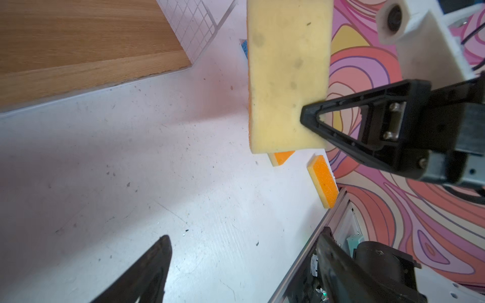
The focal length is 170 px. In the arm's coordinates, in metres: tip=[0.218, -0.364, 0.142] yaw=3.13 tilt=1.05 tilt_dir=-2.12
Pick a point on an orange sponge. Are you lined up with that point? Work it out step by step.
Orange sponge: pixel (319, 168)
Where the gripper would land, going straight down: (162, 234)
Error right in the picture ≈ 0.357 m
Error up in the picture ≈ 0.128 m
Picture right, in the arm's axes = (cos(yaw), sin(yaw)) = (cos(3.13), sin(3.13)) = (-1.000, 0.012)
Picture up, in the arm's axes = (-sin(yaw), cos(yaw)) = (-0.012, -1.000)
Move = error right × picture right + error up × picture up = 0.357 × (-1.000, 0.012) + 0.128 × (-0.012, -1.000) = (-0.359, -0.124) m
Goal = tip + move = (0.218, -0.364) + (-0.359, -0.124) = (-0.141, -0.488) m
Distance to move = √((-0.359)² + (-0.124)²) = 0.380 m
Lined up (within 0.02 m)? 0.380 ≥ 0.02, so no
